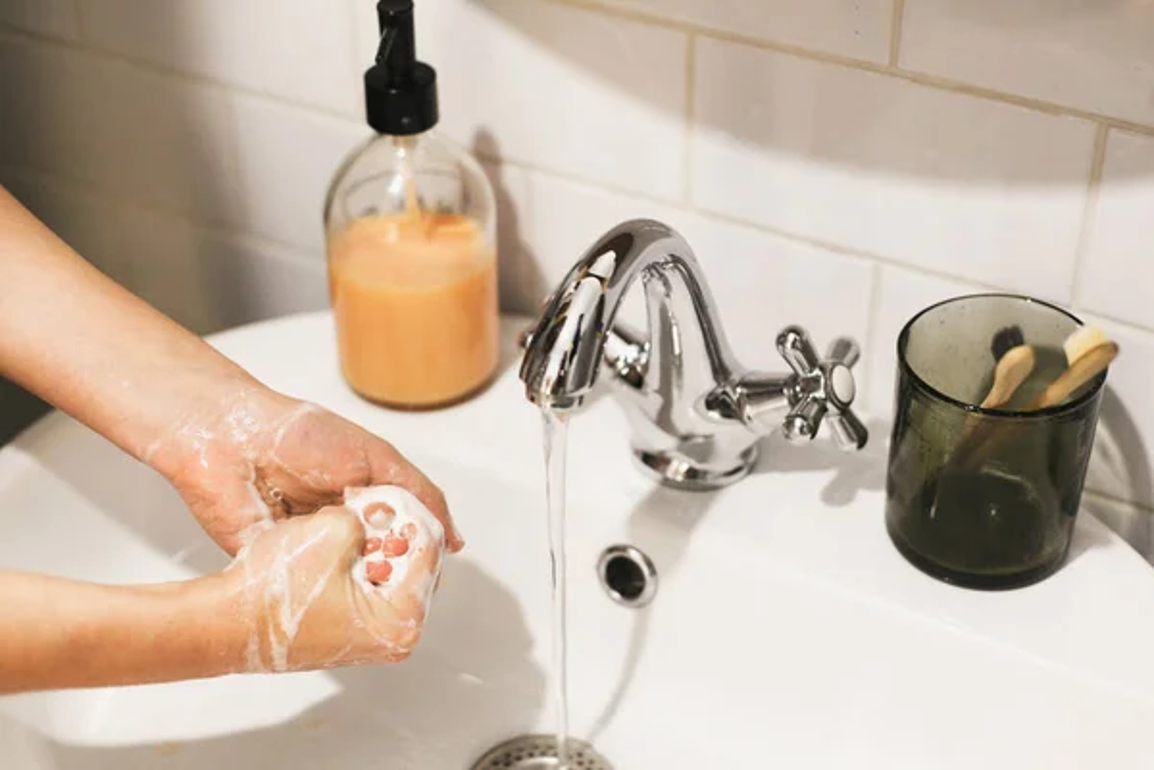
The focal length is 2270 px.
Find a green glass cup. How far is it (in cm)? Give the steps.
Position in the image: (985, 453)
Opposite edges: (985, 588), (989, 295)
Size in pixels = sqrt((989 - 985)^2 + (588 - 295)^2) = 293 px
True size: about 11.1 cm
Depth = focal length * true size / size in pixels = 2270 * 11.1 / 293 = 86.0 cm
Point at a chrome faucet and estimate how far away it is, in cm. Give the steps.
Position in the image: (679, 362)
Opposite edges: (549, 301), (860, 447)
Size in pixels = sqrt((860 - 549)^2 + (447 - 301)^2) = 344 px
True size: about 13.4 cm
Depth = focal length * true size / size in pixels = 2270 * 13.4 / 344 = 88.4 cm
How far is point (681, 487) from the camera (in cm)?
92.7
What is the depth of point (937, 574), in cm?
87.7
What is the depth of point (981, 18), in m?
0.826
